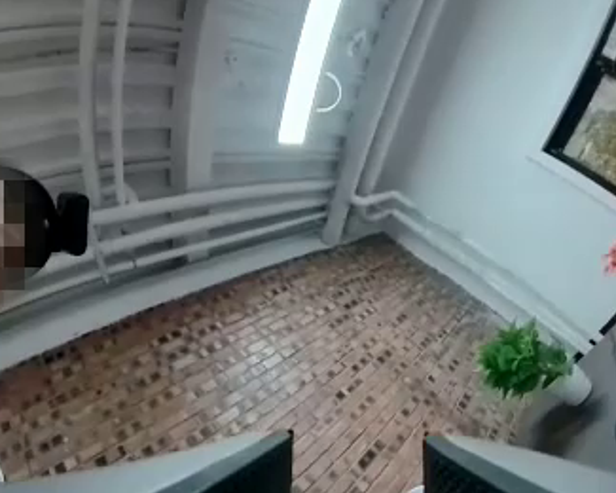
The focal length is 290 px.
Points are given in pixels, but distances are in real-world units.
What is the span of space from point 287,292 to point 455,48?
2462mm

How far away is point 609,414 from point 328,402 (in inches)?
47.15

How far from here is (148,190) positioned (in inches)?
73.50

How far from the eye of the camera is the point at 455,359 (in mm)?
1682

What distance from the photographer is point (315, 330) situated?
171.1 centimetres

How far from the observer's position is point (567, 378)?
0.448m

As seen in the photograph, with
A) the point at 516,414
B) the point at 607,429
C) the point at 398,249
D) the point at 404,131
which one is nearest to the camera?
the point at 607,429

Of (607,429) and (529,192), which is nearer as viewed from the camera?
(607,429)

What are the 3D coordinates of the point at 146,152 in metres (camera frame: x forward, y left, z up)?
(1.734, 1.010, 0.600)

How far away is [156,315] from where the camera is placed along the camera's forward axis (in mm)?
1567

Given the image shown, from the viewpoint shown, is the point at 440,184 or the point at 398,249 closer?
the point at 440,184

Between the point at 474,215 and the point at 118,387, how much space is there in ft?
8.888

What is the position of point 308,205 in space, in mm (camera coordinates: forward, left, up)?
(2310, 4, 324)

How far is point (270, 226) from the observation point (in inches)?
85.69

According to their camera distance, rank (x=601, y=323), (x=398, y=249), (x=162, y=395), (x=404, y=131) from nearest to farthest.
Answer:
(x=162, y=395) < (x=601, y=323) < (x=404, y=131) < (x=398, y=249)

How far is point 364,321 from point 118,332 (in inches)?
58.76

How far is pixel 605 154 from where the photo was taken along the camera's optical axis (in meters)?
1.544

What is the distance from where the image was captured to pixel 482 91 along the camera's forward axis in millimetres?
1995

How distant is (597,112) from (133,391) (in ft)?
11.737

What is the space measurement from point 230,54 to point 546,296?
292.7 centimetres

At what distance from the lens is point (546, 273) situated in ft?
5.990

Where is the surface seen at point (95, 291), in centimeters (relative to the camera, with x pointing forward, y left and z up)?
(161.7, 132.4, -22.8)

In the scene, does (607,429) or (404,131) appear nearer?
(607,429)
